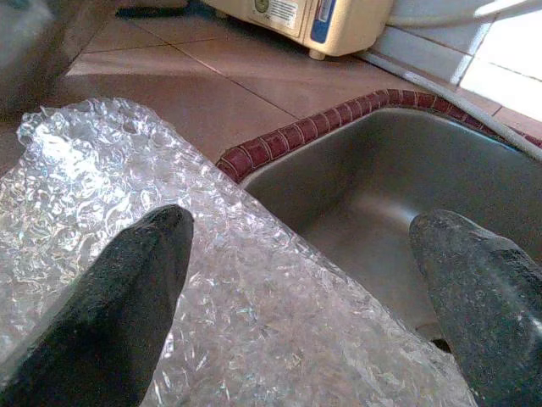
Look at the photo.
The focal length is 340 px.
What's the distance from my viewpoint to point column 413, row 54 (inches)? Reply in plain English.
Answer:
In this image, the depth of point column 413, row 54 is roughly 17.2 inches.
For the log: distance between point column 206, row 58 and point column 523, row 261 (inches)? Reply in plain English.
Answer:
The 3D distance between point column 206, row 58 and point column 523, row 261 comes to 12.8 inches.
As seen in the photo, which lies farther from the camera: point column 305, row 120 or point column 206, row 58? Reply in plain English.
Answer:
Between point column 305, row 120 and point column 206, row 58, the greater distance from the camera belongs to point column 206, row 58.
Compute the depth of point column 220, row 304 in camera coordinates. (Unit: inches) Reply in plain English.
Answer:
Point column 220, row 304 sits 3.8 inches from the camera.
